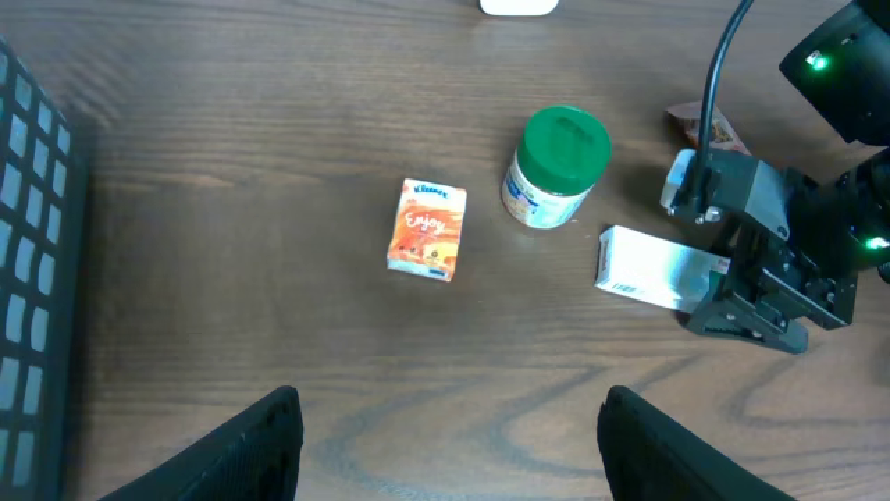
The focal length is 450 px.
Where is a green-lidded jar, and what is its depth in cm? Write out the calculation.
Location: (563, 152)
Edges: (526, 225), (583, 111)
Apparent size = √((583 - 526)² + (225 - 111)²) = 127 px
Real size ≈ 9.8 cm
Depth = focal length · real size / apparent size = 450 · 9.8 / 127 = 34.7 cm
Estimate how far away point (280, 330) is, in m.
0.33
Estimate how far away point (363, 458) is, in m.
0.30
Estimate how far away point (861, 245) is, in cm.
25.2
